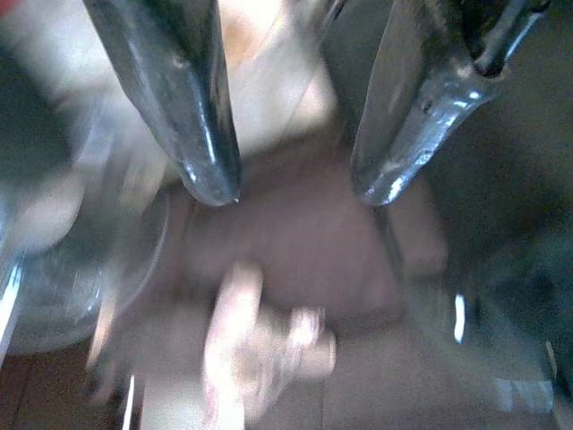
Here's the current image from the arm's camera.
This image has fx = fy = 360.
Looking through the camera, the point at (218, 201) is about 9.5 centimetres away.
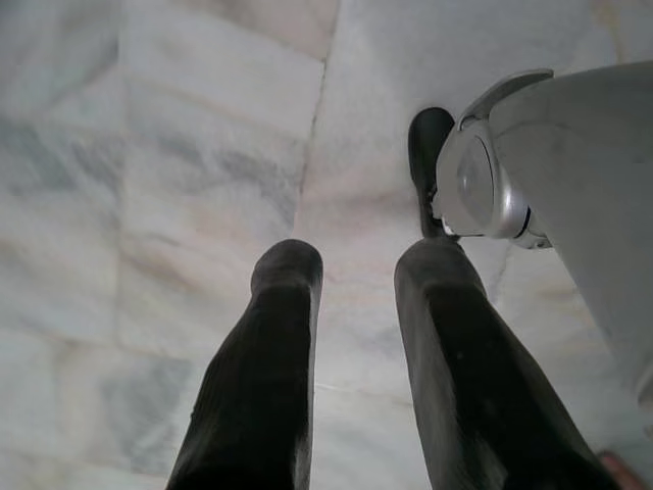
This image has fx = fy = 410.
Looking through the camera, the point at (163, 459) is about 73.2 centimetres away.
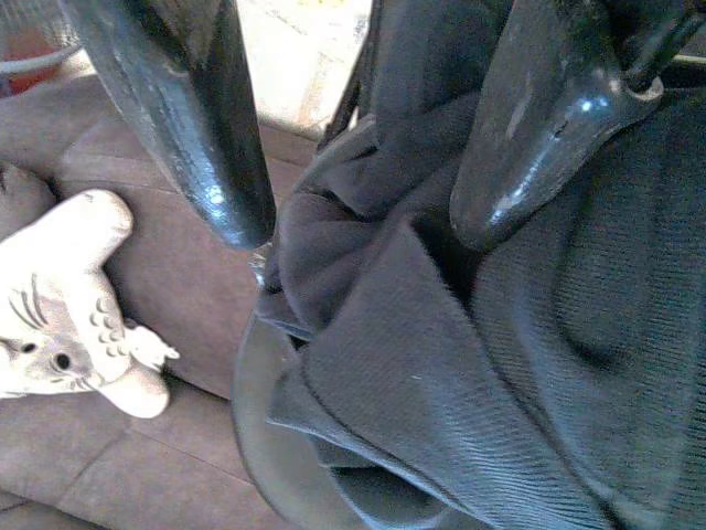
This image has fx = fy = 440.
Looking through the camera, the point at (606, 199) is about 7.6 centimetres away.
